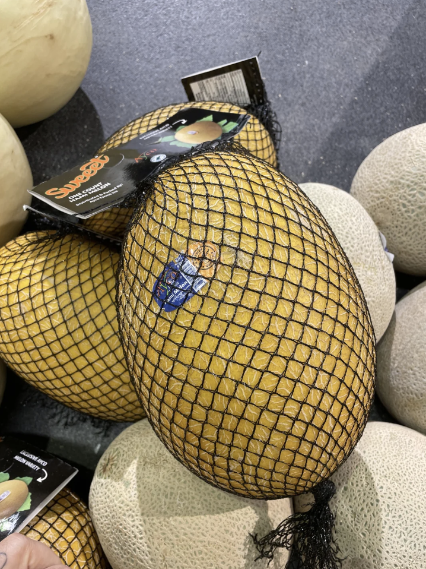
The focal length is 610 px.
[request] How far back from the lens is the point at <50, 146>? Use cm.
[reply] 62.2 centimetres
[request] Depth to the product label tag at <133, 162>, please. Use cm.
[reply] 42.7 centimetres
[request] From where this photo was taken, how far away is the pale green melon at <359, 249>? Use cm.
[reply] 47.7 centimetres
